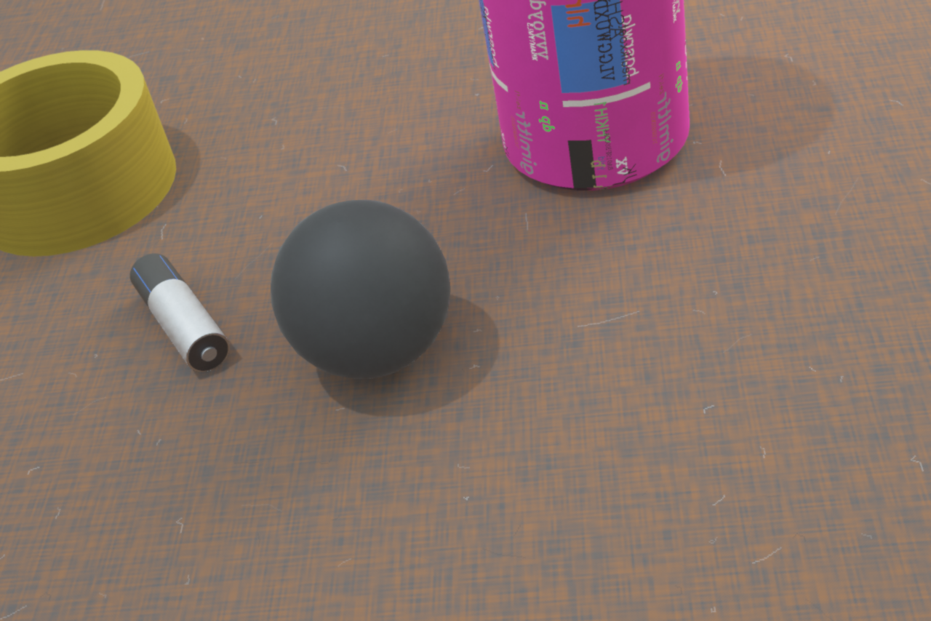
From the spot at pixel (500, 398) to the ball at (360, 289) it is three inches.
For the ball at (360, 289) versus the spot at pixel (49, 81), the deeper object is the spot at pixel (49, 81).
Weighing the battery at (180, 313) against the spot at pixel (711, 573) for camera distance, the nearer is the spot at pixel (711, 573).
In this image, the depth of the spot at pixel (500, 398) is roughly eighteen inches.
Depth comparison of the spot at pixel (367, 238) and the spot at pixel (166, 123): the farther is the spot at pixel (166, 123).
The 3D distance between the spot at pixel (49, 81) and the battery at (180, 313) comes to seven inches.
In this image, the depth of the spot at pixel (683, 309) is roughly nineteen inches.
